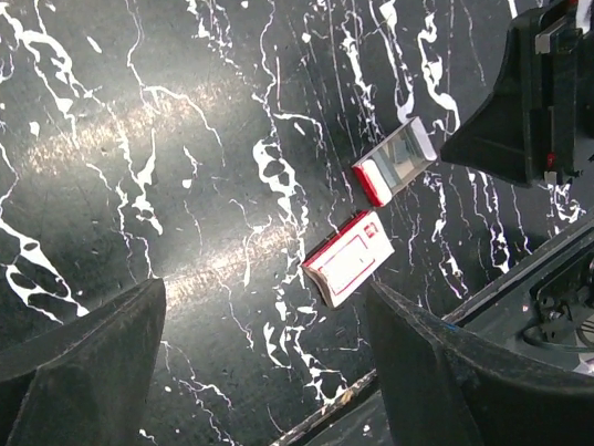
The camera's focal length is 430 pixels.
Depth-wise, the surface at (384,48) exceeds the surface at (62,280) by 4.2 inches.
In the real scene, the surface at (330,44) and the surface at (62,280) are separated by 9.5 inches, point to point.
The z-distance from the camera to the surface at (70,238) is 9.5 inches.
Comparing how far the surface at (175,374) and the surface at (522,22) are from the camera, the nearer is the surface at (522,22).
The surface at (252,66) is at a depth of 11.6 inches.
